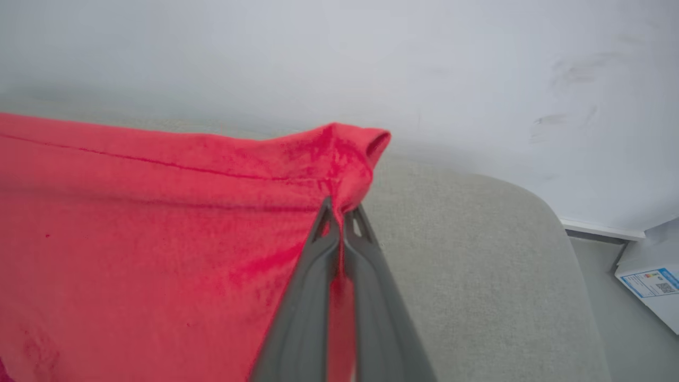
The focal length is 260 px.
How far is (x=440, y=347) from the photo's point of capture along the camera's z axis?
0.763 feet

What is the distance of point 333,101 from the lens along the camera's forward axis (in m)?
0.467

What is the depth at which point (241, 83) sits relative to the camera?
1.505ft

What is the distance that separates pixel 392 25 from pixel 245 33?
21.4 cm

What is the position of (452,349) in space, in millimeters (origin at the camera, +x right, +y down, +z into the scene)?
(105, 149, 233)

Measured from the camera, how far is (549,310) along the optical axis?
26.5 cm

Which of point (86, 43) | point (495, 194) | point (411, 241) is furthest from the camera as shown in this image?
point (86, 43)

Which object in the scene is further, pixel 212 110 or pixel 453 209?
pixel 212 110

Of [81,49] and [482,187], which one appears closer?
[482,187]

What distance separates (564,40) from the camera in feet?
1.088

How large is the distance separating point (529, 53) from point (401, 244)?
330 mm

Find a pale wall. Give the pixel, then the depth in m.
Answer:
(372, 53), 0.385 m

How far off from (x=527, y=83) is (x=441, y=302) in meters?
0.362

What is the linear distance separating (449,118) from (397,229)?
0.283 metres

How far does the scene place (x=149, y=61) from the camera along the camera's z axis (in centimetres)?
43.9

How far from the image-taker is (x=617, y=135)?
0.445 metres

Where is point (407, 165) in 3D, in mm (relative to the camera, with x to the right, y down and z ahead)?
(92, -31, 347)

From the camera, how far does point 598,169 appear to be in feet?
1.709
